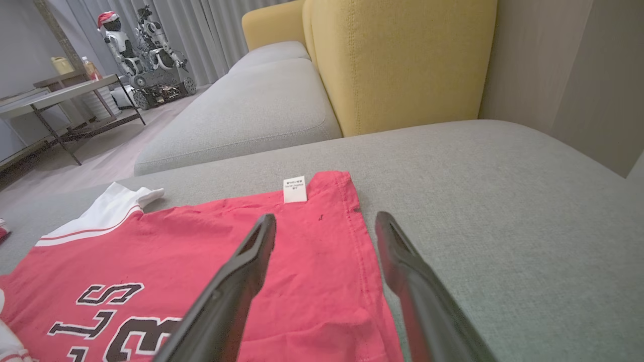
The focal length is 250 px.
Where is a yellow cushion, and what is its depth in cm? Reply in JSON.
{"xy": [271, 24], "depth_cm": 236.9}
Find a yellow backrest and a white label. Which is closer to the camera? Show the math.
Yellow backrest: pixel (399, 51), depth ≈ 46.1 cm
White label: pixel (294, 184), depth ≈ 28.7 cm
Compare the depths: 28.7 < 46.1
Closer to the camera: white label
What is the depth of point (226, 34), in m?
3.09
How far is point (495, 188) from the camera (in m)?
0.26
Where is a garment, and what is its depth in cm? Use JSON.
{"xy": [101, 289], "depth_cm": 23.2}
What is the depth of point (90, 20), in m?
2.79
